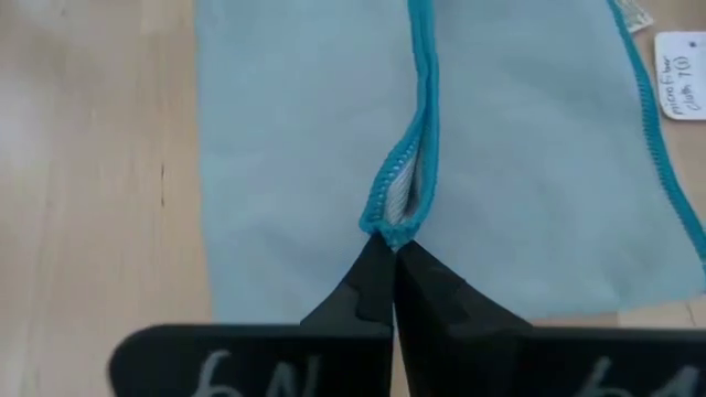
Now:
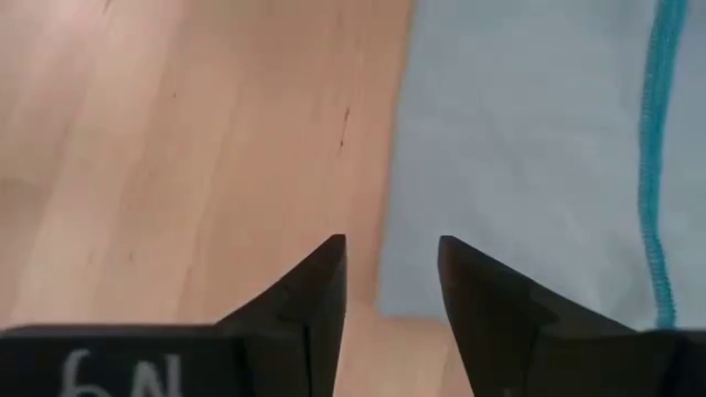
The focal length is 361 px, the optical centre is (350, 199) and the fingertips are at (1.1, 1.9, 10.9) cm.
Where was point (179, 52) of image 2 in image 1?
out of view
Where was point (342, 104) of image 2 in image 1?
[156, 162]
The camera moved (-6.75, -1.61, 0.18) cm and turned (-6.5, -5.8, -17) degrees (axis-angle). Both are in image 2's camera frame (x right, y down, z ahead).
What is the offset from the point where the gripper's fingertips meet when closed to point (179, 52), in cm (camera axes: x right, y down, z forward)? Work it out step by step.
In image 1: out of view, so can't triangulate
Depth ~ 20.7 cm
Right of the camera = (x - centre x) * depth / focal length = (179 - 350) * 20.7 / 361 = -9.8 cm
Down from the camera = (y - centre y) * depth / focal length = (52 - 199) * 20.7 / 361 = -8.4 cm
Offset = (right, down, depth) - fingertips = (-9.8, -8.4, 20.7) - (1.1, 1.9, 10.9) = (-10.9, -10.3, 9.8) cm
Between the fingers? no
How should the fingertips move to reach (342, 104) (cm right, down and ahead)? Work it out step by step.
In image 1: (156, 162)
Lens distortion: small
Corrected for the turn = (156, 162) rotated by (6.5, 5.8, 17) degrees = (220, 74)
Disparity in x = 220 - 342 = -122 px
Pixels from centre = 220 - 350 = -130 px
Depth = (focal length * move right - pixels from centre * move ahead) / disparity = (361 * (-6.75) - (-130) * 0.18) / (-122) = (-2436.75 - (-23.4)) / (-122) = -2413.35 / (-122) = 19.8 cm
Right of the camera = (x - centre x) * depth / focal length = (342 - 350) * 19.8 / 361 = -0.4 cm
Down from the camera = (y - centre y) * depth / focal length = (104 - 199) * 19.8 / 361 = -5.2 cm
Offset = (right, down, depth) - fingertips = (-0.4, -5.2, 19.8) - (1.1, 1.9, 10.9) = (-1.5, -7.1, 8.9) cm
Between the fingers? no
